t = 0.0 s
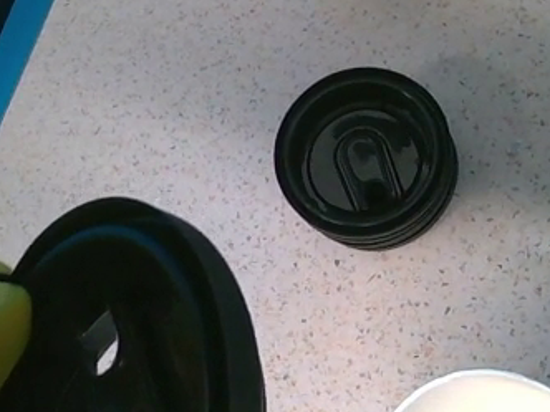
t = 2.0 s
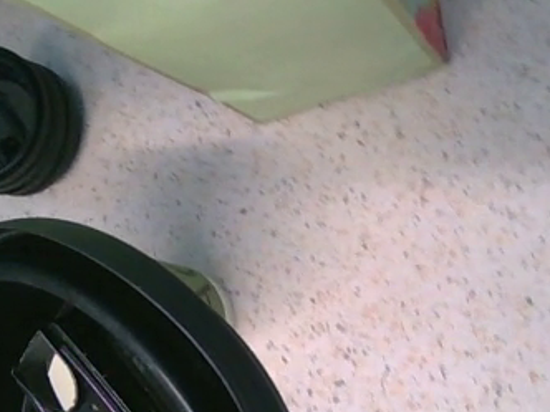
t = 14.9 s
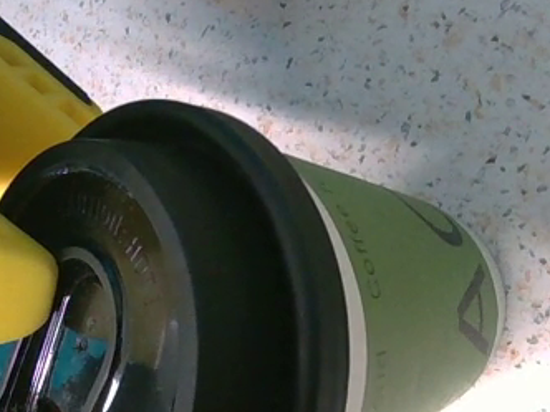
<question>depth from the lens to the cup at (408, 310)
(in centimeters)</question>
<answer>~12.4cm.</answer>
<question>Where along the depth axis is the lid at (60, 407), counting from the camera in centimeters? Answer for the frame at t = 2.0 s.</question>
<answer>~11.5cm.</answer>
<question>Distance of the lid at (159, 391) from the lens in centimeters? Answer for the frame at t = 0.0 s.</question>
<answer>~12.4cm.</answer>
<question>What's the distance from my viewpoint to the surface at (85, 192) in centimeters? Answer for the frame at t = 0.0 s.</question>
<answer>~51.9cm.</answer>
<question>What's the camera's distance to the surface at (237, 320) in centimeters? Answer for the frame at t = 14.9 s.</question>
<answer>~8.9cm.</answer>
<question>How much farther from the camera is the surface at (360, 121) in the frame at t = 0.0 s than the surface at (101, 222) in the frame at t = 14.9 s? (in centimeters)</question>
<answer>25.1cm.</answer>
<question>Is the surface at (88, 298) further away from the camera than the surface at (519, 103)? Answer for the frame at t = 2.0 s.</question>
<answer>No.</answer>
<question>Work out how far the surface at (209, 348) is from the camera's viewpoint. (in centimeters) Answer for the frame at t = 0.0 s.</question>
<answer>~10.7cm.</answer>
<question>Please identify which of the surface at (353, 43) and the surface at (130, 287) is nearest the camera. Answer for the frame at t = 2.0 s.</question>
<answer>The surface at (130, 287).</answer>
